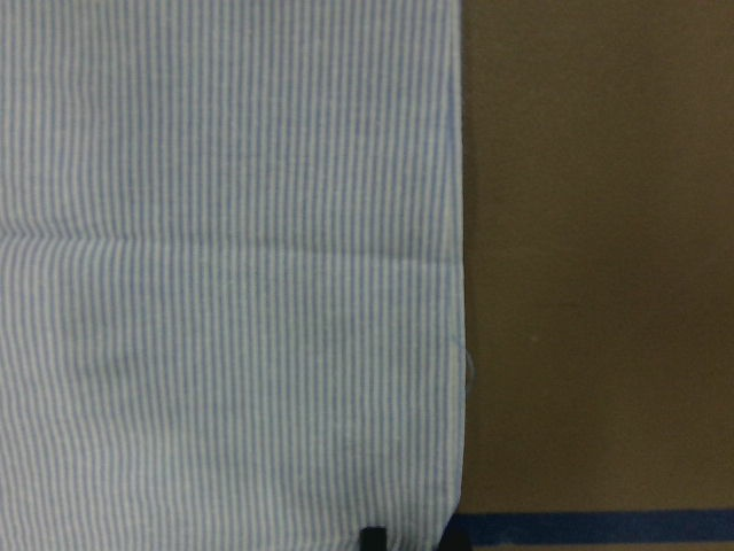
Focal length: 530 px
Q: Estimate depth: the surface at 314,273. Reply in plain English.
A: Around 14.0 cm.
Q: Quick one: depth of the surface at 535,506? Reply in plain English.
A: I'd say 15.0 cm.
Q: distance from camera to the surface at 346,60? Reply in plain English.
A: 13.4 cm from the camera.
Q: How far into the scene is the surface at 86,157, counting from the camera? Reply in plain English.
A: It's 13.7 cm away.
Q: what is distance of the surface at 21,176 to the camera
Reply in plain English.
A: Around 13.7 cm.
Q: Let me know the depth of the surface at 401,20. Reply in plain English.
A: Depth: 13.2 cm.
Q: Depth reading at the surface at 174,518? Reply in plain English.
A: Close to 15.2 cm.
